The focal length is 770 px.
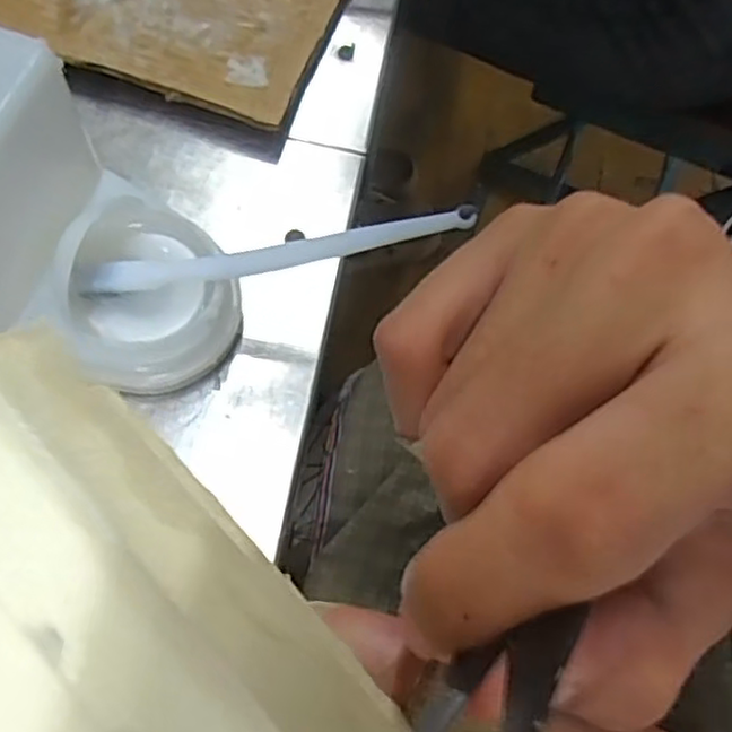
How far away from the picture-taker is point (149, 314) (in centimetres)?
33.1

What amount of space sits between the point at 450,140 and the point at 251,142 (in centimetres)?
106.3

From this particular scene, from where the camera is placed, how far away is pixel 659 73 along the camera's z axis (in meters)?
0.63

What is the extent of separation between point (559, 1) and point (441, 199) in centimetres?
80.7

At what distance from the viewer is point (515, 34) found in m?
0.64

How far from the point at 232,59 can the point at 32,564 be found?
14.85 inches

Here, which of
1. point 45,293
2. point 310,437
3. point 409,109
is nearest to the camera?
point 45,293

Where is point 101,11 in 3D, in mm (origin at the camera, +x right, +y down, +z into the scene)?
(-135, -181, 393)

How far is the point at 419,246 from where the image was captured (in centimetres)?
123.7

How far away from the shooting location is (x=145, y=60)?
1.268 feet

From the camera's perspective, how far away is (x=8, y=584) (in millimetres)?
60

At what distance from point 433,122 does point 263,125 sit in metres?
1.04

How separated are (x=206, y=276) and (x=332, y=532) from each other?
0.19 m

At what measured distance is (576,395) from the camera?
115 mm

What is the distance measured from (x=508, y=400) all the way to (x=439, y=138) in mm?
1343

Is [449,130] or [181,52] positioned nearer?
[181,52]

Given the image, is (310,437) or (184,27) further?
(310,437)

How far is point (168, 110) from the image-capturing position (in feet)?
1.29

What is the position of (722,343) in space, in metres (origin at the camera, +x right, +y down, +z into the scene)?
(0.050, -0.003, 0.108)

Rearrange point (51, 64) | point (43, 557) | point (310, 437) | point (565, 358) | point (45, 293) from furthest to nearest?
point (310, 437) → point (45, 293) → point (51, 64) → point (565, 358) → point (43, 557)

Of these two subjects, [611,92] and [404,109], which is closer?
[611,92]

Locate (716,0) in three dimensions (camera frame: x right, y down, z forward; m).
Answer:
(0.263, -0.274, 0.578)

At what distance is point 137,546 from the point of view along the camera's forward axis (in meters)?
0.09
